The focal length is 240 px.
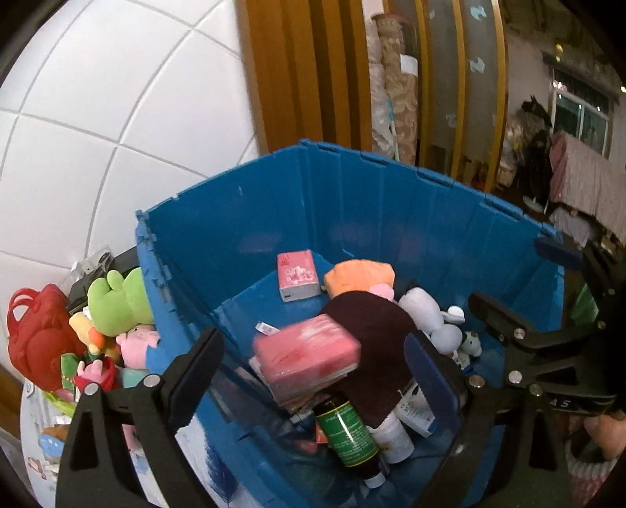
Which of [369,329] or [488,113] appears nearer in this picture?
[369,329]

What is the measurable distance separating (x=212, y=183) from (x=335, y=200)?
10.27 inches

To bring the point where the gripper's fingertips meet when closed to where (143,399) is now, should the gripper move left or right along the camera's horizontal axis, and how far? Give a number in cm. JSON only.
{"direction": "left", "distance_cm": 5.5}

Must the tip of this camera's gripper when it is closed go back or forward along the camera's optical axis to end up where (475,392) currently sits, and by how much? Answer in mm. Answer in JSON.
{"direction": "back", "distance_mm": 73}

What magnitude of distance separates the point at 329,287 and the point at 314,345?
0.561 feet

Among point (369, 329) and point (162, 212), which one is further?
point (162, 212)

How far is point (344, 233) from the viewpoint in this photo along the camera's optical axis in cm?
53.8

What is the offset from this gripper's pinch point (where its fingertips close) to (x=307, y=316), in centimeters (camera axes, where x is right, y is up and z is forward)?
(-0.9, -7.9, 38.2)

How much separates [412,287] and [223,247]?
0.399 m

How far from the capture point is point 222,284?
536mm

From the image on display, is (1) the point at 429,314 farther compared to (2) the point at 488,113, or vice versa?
(2) the point at 488,113

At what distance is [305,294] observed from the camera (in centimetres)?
53.9

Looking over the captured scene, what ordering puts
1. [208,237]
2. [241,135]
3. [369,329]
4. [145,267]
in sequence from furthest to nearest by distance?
[241,135]
[208,237]
[369,329]
[145,267]

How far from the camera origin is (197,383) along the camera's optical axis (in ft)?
0.254

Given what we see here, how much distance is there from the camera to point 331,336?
0.295 meters

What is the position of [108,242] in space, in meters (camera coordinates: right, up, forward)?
(-0.637, 0.066, 0.553)

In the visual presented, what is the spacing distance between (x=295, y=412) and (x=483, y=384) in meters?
0.300

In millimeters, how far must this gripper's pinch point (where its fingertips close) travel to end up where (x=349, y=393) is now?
198

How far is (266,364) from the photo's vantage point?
272mm

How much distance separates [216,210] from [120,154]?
0.405m

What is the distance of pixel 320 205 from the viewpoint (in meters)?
0.558

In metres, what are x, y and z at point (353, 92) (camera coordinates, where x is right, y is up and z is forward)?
(0.157, 0.647, 0.732)

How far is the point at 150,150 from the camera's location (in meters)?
0.528

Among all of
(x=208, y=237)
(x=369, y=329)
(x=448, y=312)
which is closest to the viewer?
(x=369, y=329)

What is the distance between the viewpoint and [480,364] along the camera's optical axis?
1.026 ft

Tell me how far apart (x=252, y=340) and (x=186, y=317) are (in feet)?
1.020

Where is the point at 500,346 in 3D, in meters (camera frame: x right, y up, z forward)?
(0.324, -0.141, 0.301)
